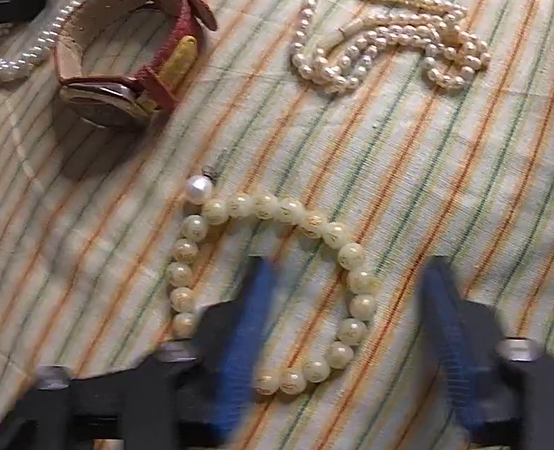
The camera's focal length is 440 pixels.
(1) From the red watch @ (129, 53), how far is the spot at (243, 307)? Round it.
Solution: 4 inches
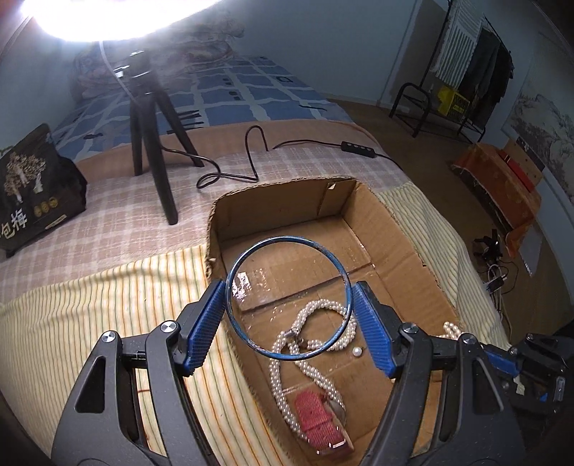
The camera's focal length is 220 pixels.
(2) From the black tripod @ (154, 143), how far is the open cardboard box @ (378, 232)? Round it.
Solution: 10 inches
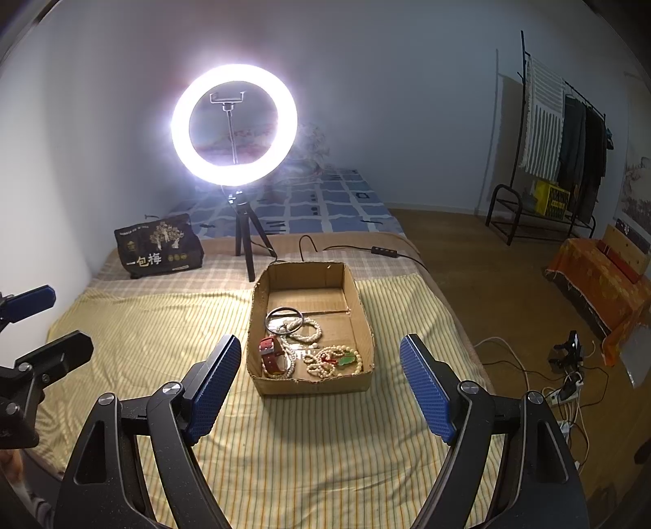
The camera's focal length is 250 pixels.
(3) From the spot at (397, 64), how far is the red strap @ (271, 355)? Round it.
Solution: 75 inches
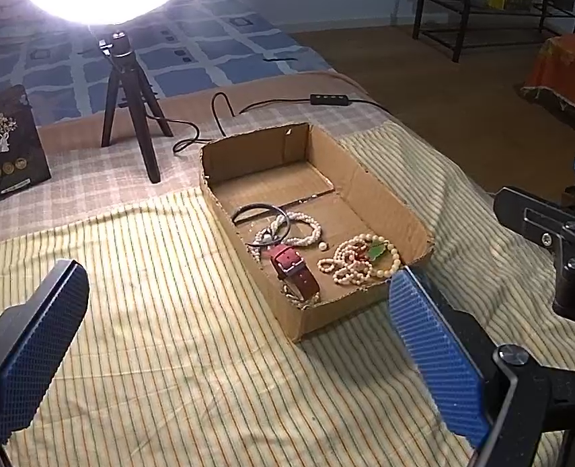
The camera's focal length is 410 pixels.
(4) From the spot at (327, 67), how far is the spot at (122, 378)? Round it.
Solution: 30 inches
